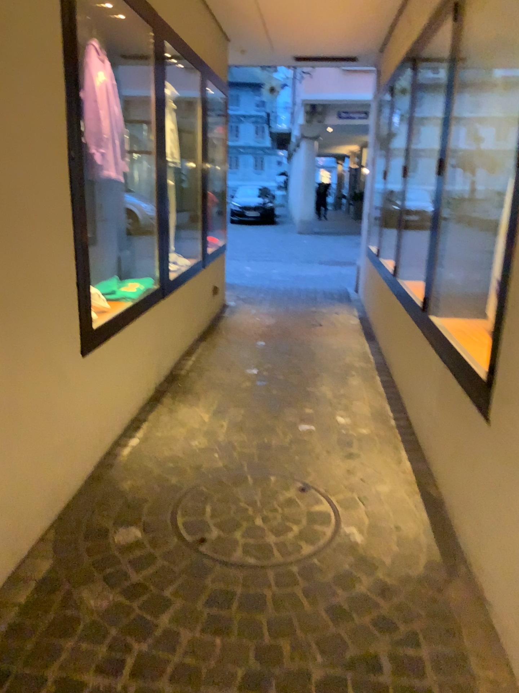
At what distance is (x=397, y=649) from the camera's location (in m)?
1.59

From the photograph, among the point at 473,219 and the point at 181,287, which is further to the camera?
the point at 181,287

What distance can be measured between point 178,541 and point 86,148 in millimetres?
2026

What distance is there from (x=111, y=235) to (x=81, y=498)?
5.55ft

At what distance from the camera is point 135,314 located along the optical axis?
316cm

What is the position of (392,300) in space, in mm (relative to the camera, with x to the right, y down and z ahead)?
(806, -231, 3455)

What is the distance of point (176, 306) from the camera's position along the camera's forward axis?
13.1 ft

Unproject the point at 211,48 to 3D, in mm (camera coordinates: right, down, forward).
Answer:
(-377, -2298, 4539)

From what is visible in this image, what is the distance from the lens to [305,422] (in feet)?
10.2

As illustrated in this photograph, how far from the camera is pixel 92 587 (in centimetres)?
182

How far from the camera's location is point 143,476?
8.25 feet

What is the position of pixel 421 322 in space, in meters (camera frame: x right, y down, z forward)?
(0.73, -0.07, 2.56)

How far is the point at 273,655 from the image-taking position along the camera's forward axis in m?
1.55

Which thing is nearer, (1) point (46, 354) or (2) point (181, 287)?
(1) point (46, 354)

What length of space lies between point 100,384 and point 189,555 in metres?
0.98

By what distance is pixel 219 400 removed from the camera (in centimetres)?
341

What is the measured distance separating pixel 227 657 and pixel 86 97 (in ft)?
8.59

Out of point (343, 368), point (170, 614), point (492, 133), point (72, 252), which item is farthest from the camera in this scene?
point (343, 368)

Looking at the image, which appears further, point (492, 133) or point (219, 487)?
point (492, 133)

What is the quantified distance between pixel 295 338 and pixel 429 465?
89.4 inches

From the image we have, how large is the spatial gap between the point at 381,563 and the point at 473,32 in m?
2.31

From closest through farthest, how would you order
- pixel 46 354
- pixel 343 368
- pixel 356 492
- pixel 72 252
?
pixel 46 354
pixel 72 252
pixel 356 492
pixel 343 368

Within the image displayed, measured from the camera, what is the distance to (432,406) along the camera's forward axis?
2.45 meters
